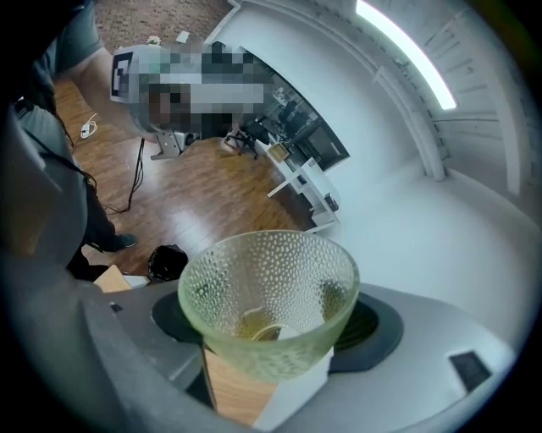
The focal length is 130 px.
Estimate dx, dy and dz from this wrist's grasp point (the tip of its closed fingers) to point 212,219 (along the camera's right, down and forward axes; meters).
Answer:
(-0.598, 0.013, 1.148)

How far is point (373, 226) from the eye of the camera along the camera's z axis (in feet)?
4.65

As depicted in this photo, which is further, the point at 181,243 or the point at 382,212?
the point at 382,212

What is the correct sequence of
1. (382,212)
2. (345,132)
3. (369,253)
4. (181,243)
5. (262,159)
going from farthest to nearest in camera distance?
(262,159), (345,132), (382,212), (369,253), (181,243)

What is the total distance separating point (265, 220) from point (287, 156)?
72.66 inches

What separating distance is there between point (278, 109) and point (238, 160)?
5.297ft

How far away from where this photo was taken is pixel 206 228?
3.851ft

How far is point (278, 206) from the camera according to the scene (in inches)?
81.60

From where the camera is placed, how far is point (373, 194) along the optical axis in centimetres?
189.5

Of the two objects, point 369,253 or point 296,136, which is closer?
point 369,253

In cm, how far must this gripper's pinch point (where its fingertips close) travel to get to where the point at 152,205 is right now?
132.1

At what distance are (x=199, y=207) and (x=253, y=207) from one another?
27.89 inches

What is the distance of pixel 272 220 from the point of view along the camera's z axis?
6.034 ft

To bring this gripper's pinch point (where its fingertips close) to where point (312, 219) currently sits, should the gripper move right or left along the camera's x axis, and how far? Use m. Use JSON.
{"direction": "right", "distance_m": 0.880}

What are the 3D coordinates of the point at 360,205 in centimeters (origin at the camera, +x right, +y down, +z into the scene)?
(159.1, -14.2, 200.3)

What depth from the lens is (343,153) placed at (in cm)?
213.4

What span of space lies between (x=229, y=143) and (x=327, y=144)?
188.3 cm

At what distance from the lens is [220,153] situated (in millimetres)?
1746

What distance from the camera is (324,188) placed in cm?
182.6

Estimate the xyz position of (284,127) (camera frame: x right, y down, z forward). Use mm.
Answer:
(296, -1898, 2511)

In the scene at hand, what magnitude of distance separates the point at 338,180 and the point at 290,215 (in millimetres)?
1187

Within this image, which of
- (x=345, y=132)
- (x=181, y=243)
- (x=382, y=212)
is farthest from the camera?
(x=345, y=132)

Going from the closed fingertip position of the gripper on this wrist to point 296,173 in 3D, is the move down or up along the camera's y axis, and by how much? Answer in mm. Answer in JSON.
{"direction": "up", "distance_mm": 559}

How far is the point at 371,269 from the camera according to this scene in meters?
1.01

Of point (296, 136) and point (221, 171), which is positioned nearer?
point (221, 171)

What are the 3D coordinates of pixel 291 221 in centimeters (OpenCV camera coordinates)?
(35.6, 15.1, 214.3)

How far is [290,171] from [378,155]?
187.7 cm
